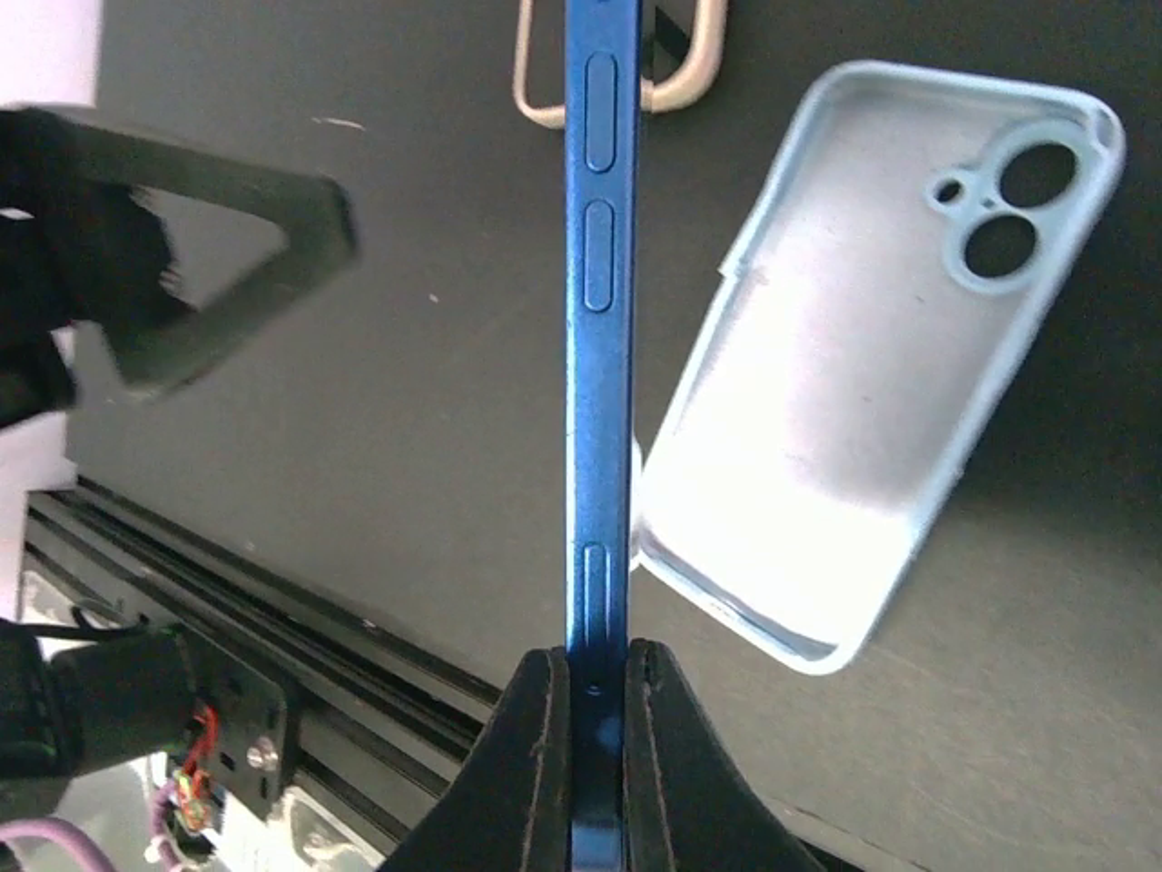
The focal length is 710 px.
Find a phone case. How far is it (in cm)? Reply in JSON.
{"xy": [877, 309], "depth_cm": 18.6}
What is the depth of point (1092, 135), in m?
0.154
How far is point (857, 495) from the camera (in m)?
0.188
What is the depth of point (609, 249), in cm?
7.6
